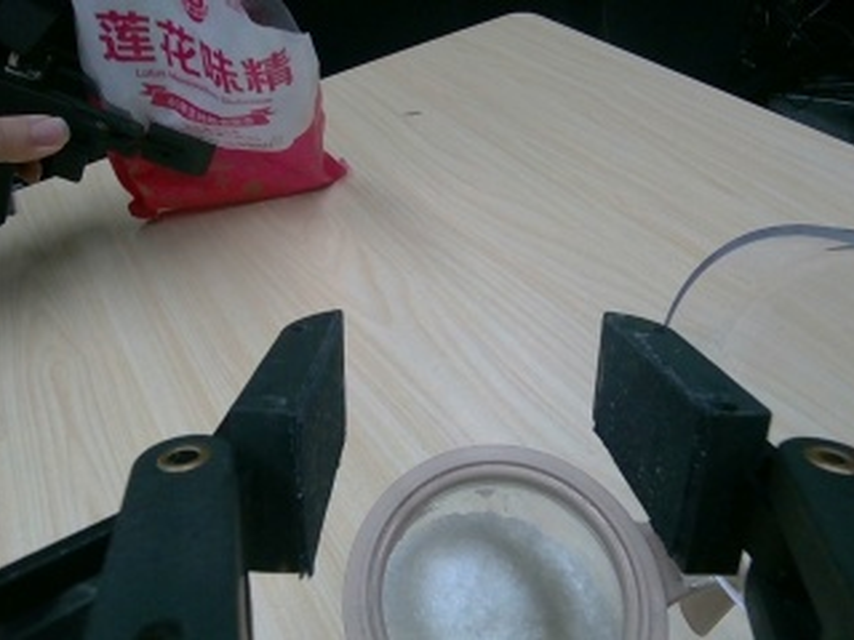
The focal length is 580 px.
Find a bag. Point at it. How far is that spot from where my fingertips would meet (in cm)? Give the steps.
Where the fingertips would meet: pixel (468, 364), depth ≈ 11.2 cm
Bag: pixel (201, 65), depth ≈ 32.0 cm
Ahead = object depth − fingertip depth = 32.0 − 11.2 = 20.8 cm
Right of the fingertips ≈ -13.1 cm
Down from the fingertips ≈ -15.1 cm
Distance = √(ahead² + right² + down²) = √(20.8² + (-13.1)² + (-15.1)²) = 28.8 cm
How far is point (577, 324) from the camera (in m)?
0.320
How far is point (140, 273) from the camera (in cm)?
37.1
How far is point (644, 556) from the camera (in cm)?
14.6
